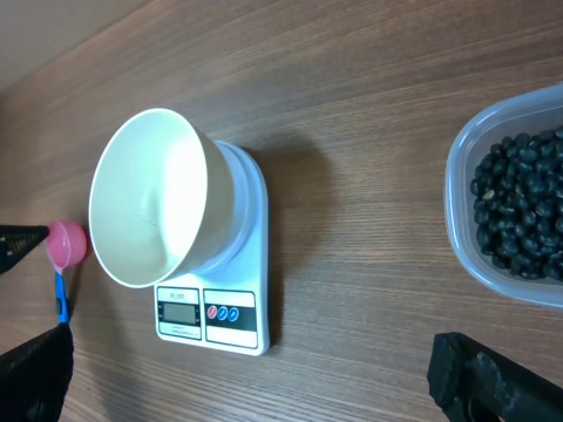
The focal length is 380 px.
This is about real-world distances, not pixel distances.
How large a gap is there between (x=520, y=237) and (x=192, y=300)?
0.302 meters

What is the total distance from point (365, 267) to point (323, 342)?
0.079 m

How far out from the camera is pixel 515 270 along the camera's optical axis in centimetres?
23.2

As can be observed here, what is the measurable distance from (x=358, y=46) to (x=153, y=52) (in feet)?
1.037

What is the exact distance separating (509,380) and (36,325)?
723 mm

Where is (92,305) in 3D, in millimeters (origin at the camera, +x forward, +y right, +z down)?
(536, -276, 138)

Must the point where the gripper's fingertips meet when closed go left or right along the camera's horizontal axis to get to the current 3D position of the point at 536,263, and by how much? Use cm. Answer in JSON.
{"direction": "right", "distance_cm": 15.2}

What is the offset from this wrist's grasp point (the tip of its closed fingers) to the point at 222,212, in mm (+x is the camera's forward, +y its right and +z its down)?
(236, -46, -33)

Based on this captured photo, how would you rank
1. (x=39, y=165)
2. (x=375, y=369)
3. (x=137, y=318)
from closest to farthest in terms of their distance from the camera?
(x=375, y=369), (x=137, y=318), (x=39, y=165)

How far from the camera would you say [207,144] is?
322 millimetres

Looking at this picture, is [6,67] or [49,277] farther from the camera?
[6,67]

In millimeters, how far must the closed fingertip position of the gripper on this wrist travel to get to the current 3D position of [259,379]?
309

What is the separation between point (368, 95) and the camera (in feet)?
1.151

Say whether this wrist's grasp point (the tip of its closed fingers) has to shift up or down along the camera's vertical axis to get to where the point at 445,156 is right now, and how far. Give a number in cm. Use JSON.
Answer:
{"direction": "up", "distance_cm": 7.8}

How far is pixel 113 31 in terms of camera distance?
1.952ft

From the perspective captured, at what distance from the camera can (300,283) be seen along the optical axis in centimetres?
36.3

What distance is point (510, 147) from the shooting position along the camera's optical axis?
244 millimetres

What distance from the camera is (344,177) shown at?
0.353 meters

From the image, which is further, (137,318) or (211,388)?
(137,318)

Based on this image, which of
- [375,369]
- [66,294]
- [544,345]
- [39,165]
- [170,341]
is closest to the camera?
[544,345]

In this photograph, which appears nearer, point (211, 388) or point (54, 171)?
point (211, 388)

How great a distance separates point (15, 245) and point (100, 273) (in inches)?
4.73

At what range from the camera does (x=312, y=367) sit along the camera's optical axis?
1.137ft

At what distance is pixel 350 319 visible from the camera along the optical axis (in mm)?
334

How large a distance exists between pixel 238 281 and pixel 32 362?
11.79 inches

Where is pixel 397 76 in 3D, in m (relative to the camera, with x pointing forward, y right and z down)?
(0.339, 0.101, -0.118)

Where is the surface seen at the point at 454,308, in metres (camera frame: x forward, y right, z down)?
(0.293, 0.130, 0.074)
